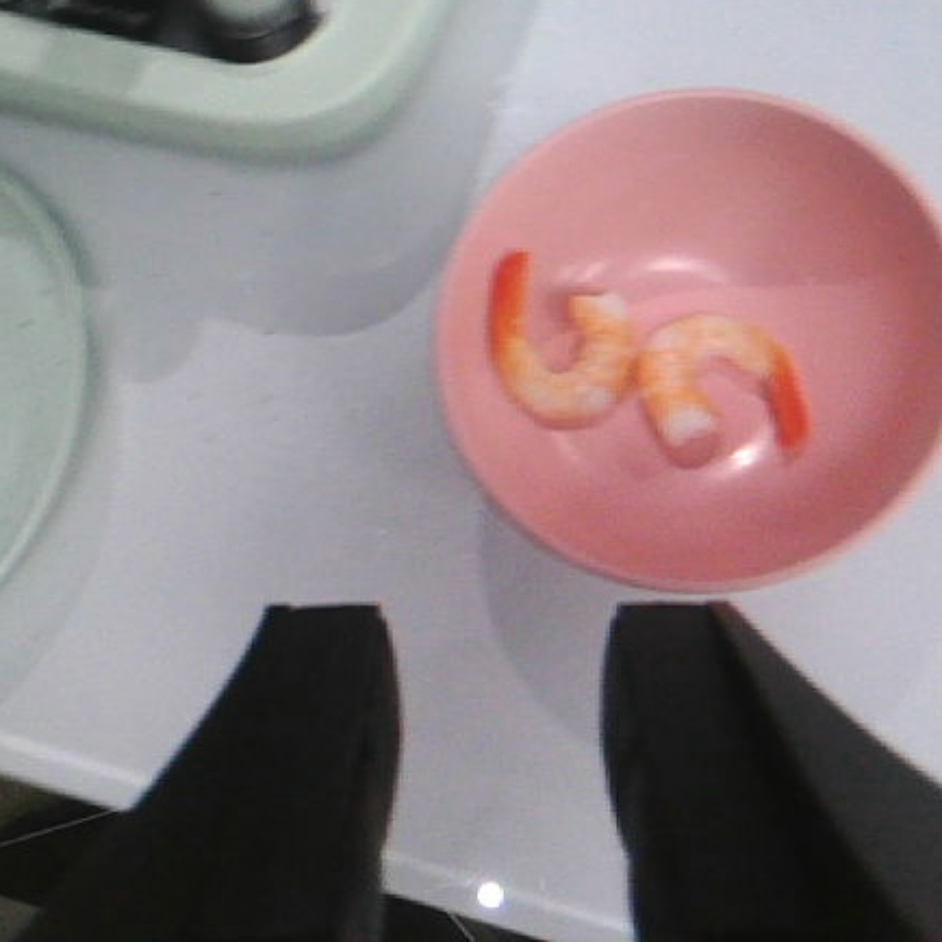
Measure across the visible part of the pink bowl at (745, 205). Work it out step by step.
Physical span ≈ 13.1 cm
Opposite edges: (520, 160), (878, 518)
Span in pixels = sqrt((878 - 520)^2 + (518 - 160)^2) = 506 px
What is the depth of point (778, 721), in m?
0.087
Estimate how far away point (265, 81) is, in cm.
30.8
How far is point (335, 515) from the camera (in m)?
0.331
